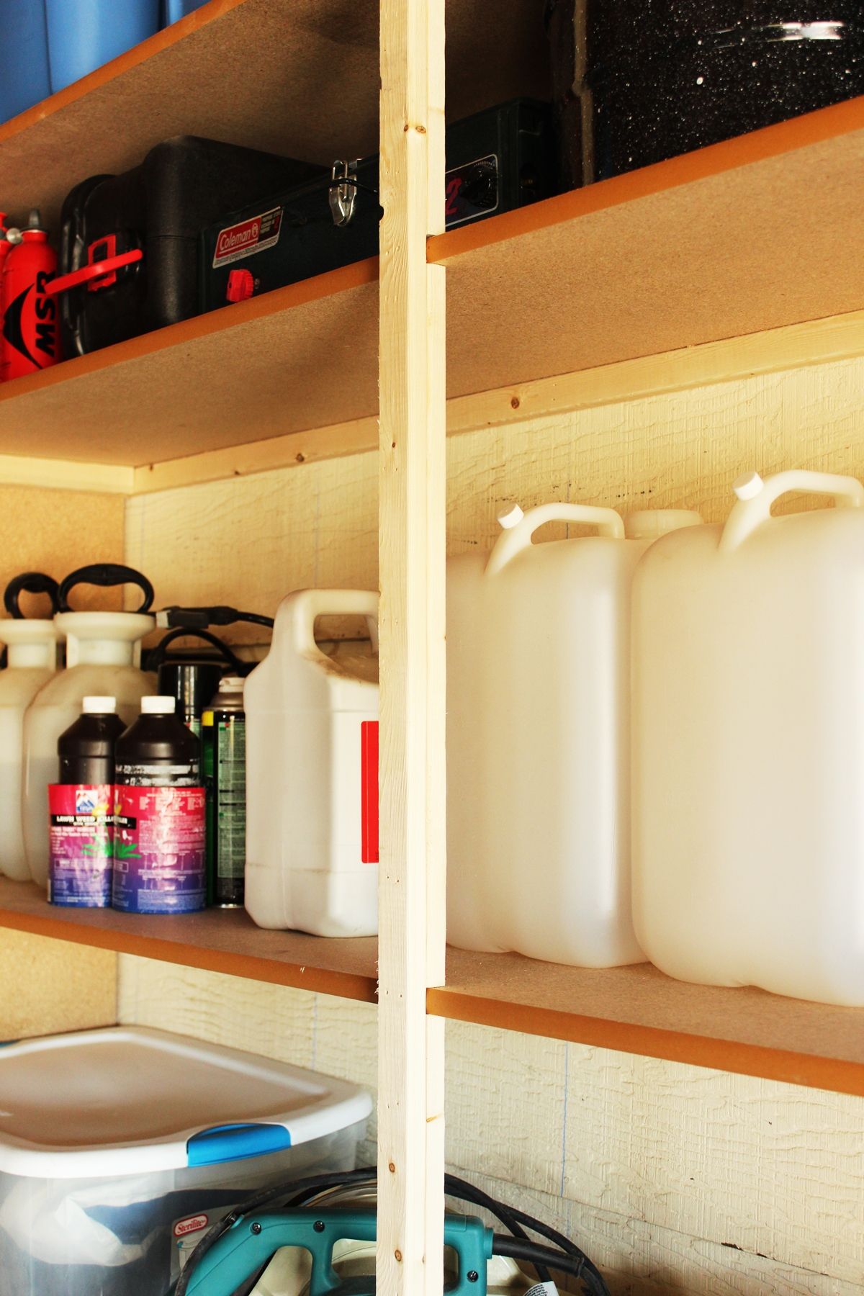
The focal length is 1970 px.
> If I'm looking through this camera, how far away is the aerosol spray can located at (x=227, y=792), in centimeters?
187.6 centimeters
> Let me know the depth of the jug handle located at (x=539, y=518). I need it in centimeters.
157.4 centimeters
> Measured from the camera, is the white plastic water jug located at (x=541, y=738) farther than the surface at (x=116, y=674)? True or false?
false
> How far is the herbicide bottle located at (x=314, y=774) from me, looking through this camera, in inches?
67.2 inches
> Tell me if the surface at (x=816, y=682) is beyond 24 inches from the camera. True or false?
true
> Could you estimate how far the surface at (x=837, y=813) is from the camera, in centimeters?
136.5 centimeters
